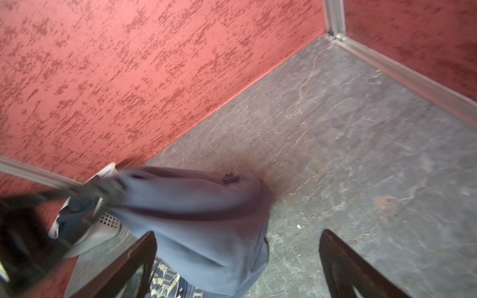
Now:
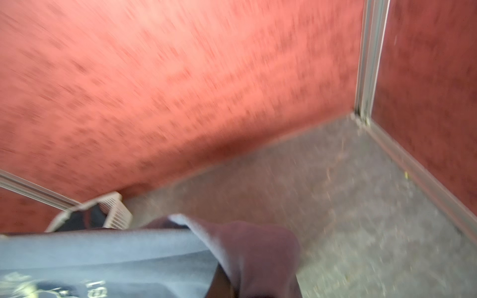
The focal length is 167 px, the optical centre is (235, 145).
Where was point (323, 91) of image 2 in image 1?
[287, 13]
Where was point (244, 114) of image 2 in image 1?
[212, 57]
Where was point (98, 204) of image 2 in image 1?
[98, 177]
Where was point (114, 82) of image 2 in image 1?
[76, 42]
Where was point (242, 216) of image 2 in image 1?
[224, 154]
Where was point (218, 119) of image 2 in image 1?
[188, 68]
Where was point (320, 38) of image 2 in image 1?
out of view
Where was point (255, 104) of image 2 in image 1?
[220, 43]
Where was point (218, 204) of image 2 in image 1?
[203, 151]
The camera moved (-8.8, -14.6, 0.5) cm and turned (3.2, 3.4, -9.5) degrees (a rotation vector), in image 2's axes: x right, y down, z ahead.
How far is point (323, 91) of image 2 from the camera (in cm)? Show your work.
Same point in image 1: (287, 13)
Lens distortion: small, but non-square pixels can throw off triangulation
Depth ≈ 49.6 cm
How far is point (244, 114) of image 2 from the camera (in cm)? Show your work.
Same point in image 1: (212, 57)
Lens distortion: small, but non-square pixels can throw off triangulation
Depth ≈ 52.1 cm
